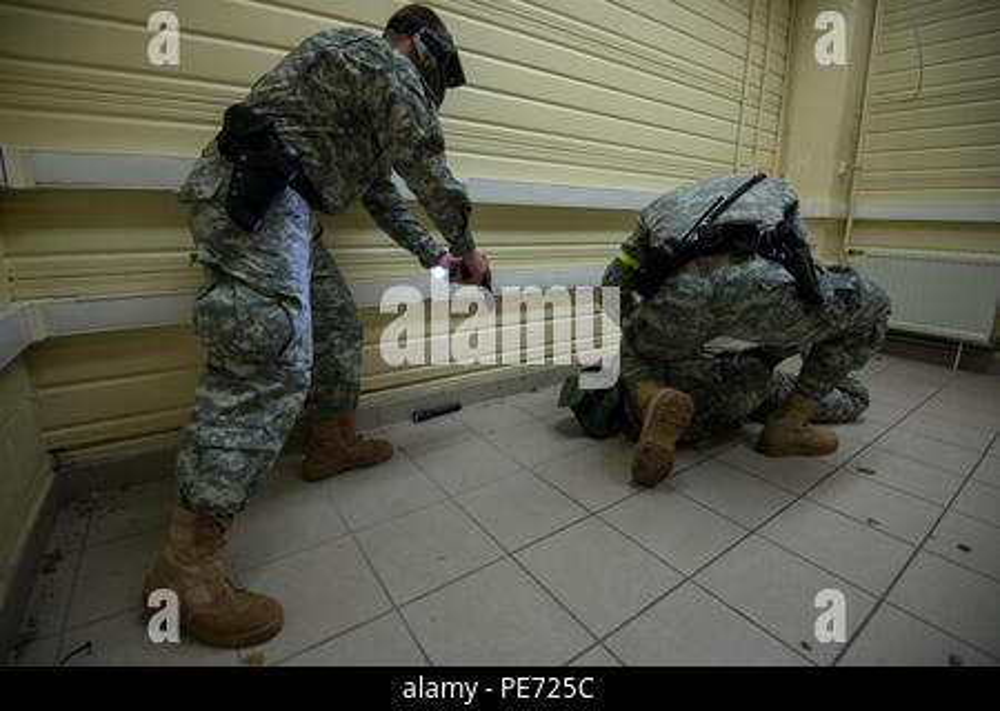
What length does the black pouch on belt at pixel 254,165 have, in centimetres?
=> 25.0 cm.
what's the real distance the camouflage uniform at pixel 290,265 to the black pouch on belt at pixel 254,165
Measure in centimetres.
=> 21.3 cm.
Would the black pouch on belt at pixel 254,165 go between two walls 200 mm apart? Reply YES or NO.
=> YES.
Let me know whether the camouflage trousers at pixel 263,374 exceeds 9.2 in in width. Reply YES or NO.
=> YES.
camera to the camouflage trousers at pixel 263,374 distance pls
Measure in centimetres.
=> 118.3 cm.
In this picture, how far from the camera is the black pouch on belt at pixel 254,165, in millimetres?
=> 1179 mm.
